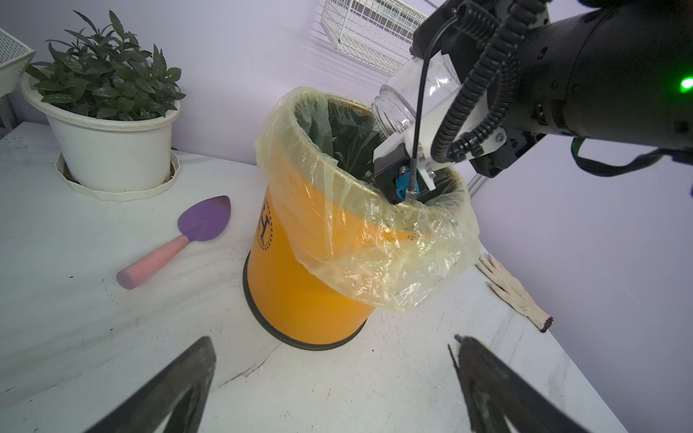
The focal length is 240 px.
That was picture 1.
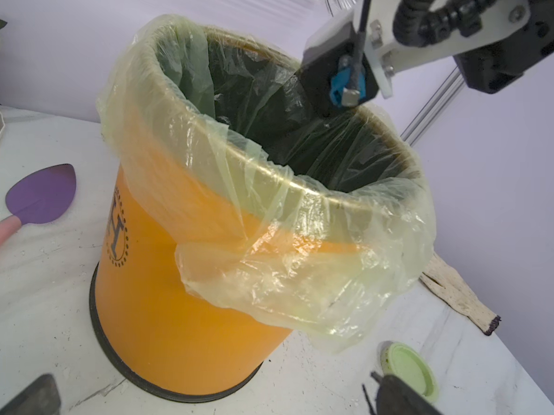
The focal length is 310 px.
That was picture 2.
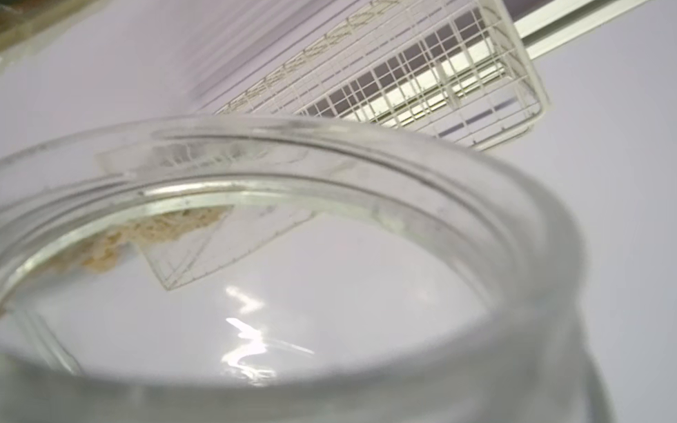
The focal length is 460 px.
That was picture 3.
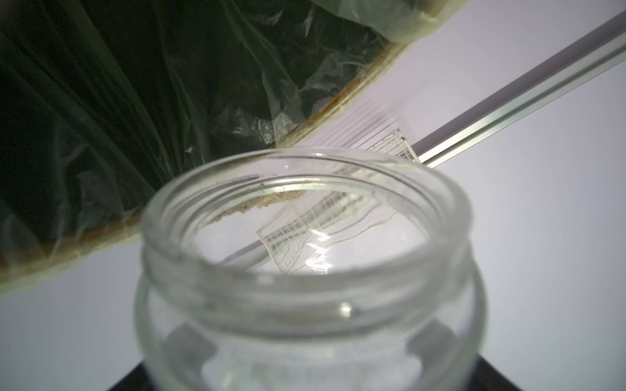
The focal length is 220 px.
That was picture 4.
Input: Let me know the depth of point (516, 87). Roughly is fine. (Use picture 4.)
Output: 13in from the camera.
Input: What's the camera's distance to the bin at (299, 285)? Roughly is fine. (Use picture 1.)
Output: Depth: 11in.
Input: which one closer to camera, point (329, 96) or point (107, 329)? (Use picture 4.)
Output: The closer one is point (329, 96).
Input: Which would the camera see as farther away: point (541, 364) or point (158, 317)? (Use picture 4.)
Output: The farther one is point (541, 364).
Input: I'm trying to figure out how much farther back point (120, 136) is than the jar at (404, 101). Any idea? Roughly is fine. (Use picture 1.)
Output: I'd say 6in.
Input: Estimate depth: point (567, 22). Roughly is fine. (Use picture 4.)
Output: 12in.
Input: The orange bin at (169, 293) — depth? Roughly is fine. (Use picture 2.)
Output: Maybe 9in.
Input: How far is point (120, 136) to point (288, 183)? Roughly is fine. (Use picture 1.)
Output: Just about 11in.
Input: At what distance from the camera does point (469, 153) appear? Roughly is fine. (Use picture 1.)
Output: 7in or so.
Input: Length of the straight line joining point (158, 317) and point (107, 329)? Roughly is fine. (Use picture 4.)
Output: roughly 25in
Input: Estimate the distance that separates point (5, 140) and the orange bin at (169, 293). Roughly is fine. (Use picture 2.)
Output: 16in or so.
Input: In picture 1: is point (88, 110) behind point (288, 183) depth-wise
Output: Yes
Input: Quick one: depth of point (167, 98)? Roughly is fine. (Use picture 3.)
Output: About 19in from the camera.
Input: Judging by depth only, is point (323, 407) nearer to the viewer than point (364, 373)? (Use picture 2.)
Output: Yes
